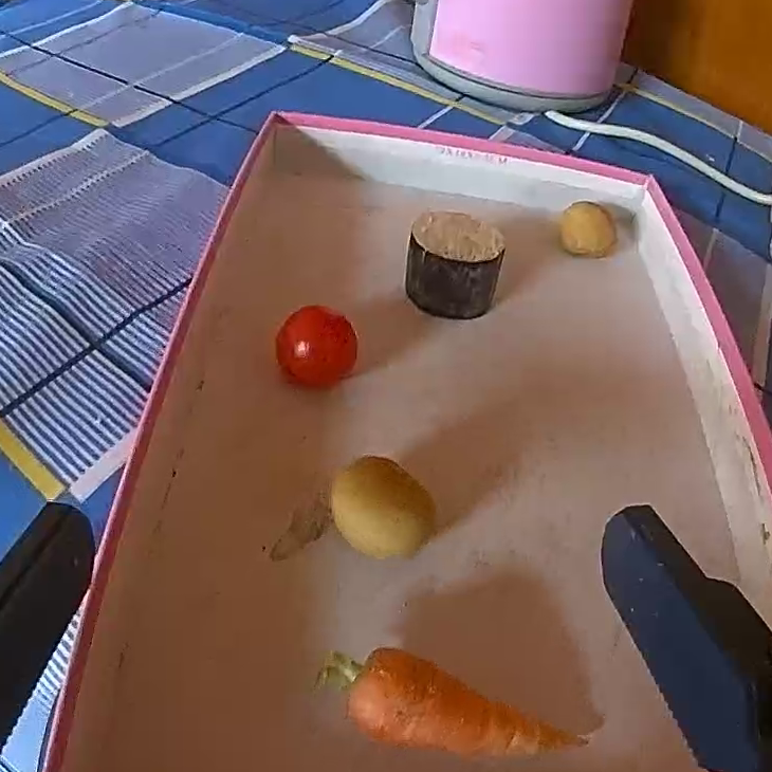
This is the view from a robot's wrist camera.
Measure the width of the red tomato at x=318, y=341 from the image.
2.5 cm.
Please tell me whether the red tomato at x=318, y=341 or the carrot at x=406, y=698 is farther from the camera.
The red tomato.
